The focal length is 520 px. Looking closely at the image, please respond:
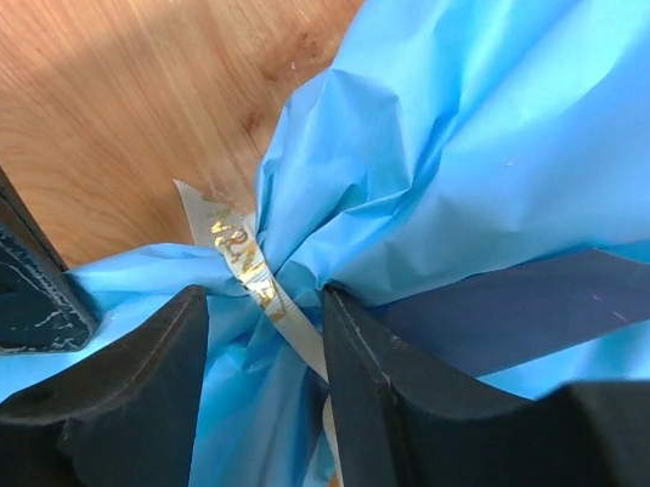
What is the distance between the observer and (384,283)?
137 mm

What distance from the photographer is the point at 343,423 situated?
12.4cm

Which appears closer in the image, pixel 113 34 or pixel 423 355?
pixel 423 355

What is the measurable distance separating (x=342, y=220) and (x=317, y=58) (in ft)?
0.295

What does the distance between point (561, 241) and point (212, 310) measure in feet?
0.307

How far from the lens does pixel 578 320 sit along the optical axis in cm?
13.1

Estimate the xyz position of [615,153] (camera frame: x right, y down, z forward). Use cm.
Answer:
(6.4, -2.0, 12.3)

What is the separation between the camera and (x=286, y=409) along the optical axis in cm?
15.3

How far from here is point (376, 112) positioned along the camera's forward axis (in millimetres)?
131

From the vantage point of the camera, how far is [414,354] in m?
0.098

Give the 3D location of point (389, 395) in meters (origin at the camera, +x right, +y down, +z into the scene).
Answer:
(0.009, 0.022, 0.078)

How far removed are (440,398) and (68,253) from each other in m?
0.163

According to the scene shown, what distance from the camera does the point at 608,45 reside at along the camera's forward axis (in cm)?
12.0

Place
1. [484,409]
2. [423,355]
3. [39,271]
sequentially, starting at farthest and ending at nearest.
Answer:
1. [39,271]
2. [423,355]
3. [484,409]

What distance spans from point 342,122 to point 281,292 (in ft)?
0.158

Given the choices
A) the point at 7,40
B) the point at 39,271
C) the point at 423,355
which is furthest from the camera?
the point at 7,40

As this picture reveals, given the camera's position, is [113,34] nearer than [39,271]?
No

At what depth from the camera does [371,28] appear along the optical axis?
0.446 feet

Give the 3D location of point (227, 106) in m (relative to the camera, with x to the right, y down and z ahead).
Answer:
(-0.037, -0.053, 0.197)

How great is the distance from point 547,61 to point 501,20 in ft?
0.055

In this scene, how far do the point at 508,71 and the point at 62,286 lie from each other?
12.4 centimetres

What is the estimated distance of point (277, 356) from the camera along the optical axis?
15.5cm
